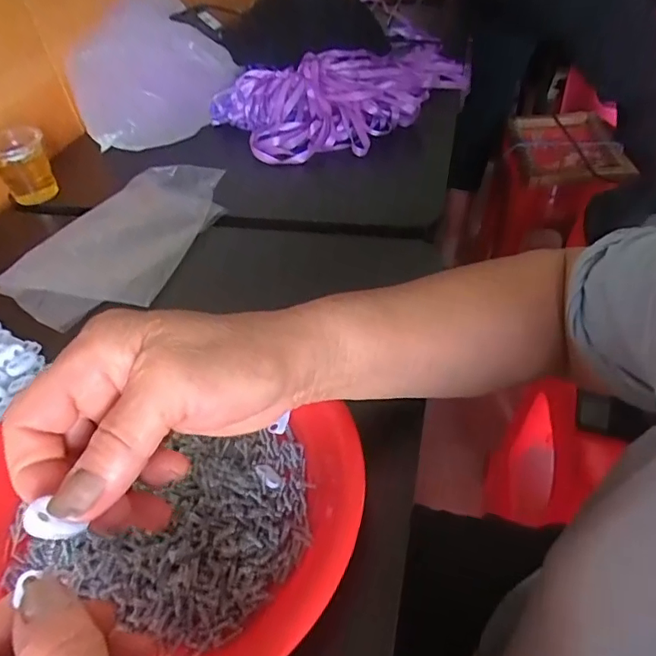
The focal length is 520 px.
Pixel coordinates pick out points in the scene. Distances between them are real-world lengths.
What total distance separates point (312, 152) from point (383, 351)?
392 millimetres

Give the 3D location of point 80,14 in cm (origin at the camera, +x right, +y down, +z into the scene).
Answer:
(-31.7, -40.3, 66.9)

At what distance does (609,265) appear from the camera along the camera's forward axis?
0.983 ft

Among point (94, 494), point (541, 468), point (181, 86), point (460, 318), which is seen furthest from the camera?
point (541, 468)

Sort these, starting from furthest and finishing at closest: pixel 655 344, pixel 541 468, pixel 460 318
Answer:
pixel 541 468 → pixel 460 318 → pixel 655 344

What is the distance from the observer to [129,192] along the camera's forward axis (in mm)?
566

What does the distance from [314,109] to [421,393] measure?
1.498 feet

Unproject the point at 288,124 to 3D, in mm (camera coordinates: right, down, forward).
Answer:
(-48, -251, 636)

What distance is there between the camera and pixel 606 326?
284 millimetres

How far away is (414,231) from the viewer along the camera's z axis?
1.664ft

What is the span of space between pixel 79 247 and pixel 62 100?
0.317 m

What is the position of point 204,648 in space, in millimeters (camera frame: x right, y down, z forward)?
(-57, 149, 257)

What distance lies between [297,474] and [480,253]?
1374mm

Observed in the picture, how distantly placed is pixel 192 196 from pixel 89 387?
0.385m

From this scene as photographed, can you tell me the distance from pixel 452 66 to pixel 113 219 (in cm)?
51.3

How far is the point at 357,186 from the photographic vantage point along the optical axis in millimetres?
664

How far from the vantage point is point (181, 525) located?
0.940 ft

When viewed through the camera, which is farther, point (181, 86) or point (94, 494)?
point (181, 86)

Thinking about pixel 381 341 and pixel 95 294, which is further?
pixel 95 294

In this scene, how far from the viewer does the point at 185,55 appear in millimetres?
625

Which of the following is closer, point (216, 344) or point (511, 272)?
point (216, 344)

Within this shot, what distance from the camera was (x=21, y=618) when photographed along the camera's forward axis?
0.597 ft

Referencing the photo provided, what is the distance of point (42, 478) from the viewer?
0.213m
